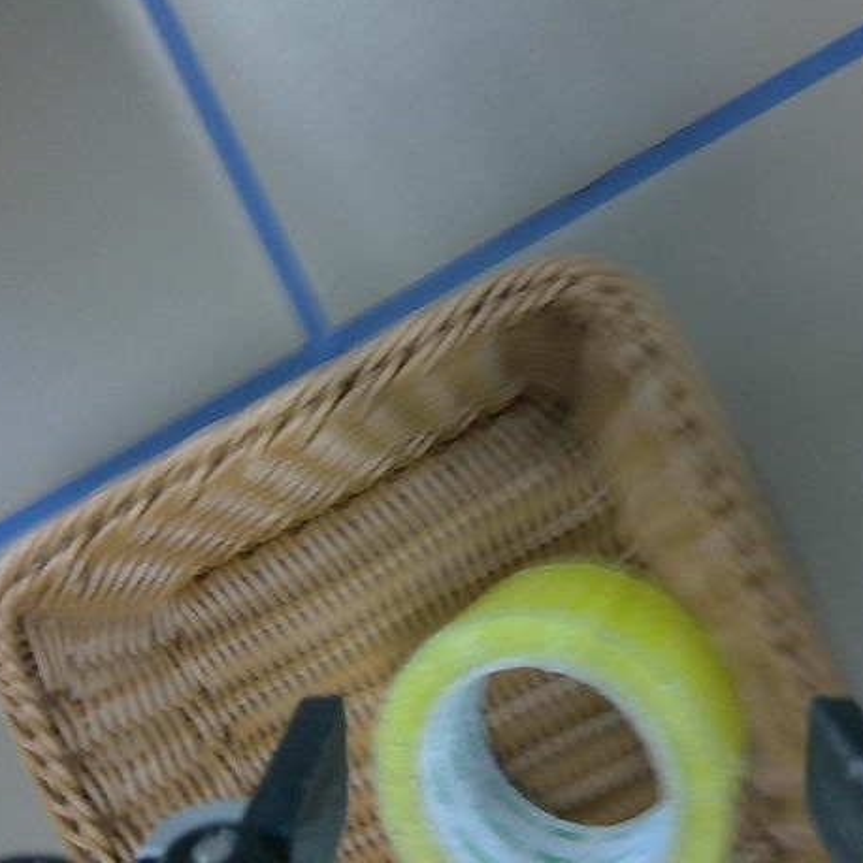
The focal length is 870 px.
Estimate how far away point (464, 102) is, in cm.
33.5
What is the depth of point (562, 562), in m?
0.32
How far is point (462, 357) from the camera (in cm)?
27.5
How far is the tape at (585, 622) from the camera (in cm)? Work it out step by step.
Physical size ≈ 10.8 cm
Edges: (383, 711), (737, 711)
Apparent size = 737 - 383 = 354 px
Depth = focal length · physical size / apparent size = 870 · 10.8 / 354 = 26.5 cm
